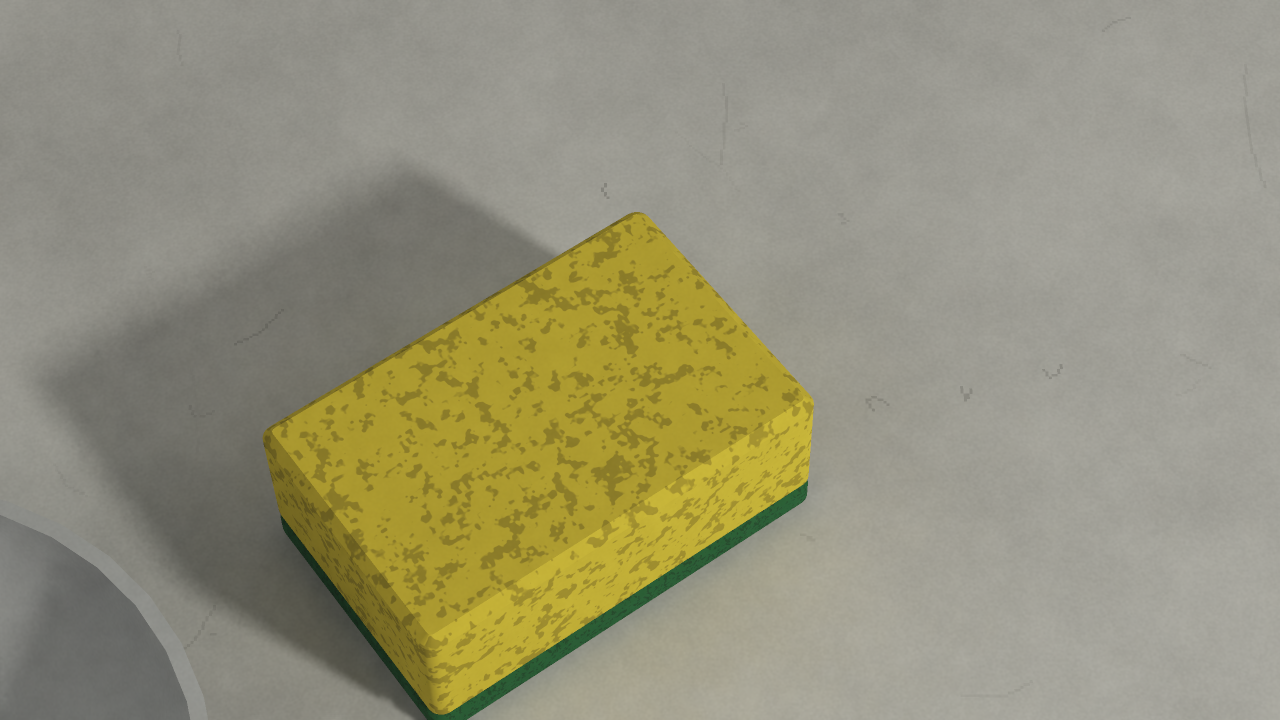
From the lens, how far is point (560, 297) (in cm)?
54.1

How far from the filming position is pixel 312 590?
54.8cm

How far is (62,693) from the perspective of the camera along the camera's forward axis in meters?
0.52

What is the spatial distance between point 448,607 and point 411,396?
0.148ft

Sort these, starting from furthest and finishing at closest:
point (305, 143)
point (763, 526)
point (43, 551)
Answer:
1. point (305, 143)
2. point (763, 526)
3. point (43, 551)

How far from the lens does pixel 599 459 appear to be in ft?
1.71

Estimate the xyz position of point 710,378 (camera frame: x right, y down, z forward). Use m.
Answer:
(0.013, 0.003, 0.531)

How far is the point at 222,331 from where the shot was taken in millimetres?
581

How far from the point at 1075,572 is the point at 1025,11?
0.459 feet

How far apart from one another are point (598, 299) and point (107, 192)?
0.401ft

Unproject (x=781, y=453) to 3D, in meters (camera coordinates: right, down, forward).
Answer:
(0.026, 0.017, 0.534)

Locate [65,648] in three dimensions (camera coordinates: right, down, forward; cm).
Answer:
(-10.5, 5.3, 52.4)

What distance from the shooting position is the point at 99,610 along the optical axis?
0.52 meters

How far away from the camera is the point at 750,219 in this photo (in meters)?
0.59

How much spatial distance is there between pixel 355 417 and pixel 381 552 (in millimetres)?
29

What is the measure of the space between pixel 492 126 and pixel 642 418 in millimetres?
107

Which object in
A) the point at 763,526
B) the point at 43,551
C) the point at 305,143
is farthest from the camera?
the point at 305,143

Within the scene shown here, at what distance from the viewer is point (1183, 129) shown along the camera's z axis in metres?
0.61

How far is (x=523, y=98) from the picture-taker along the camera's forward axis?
61.3 centimetres

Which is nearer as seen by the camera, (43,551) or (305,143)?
(43,551)

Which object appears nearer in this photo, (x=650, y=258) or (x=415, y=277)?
(x=650, y=258)

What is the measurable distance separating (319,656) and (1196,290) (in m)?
0.19
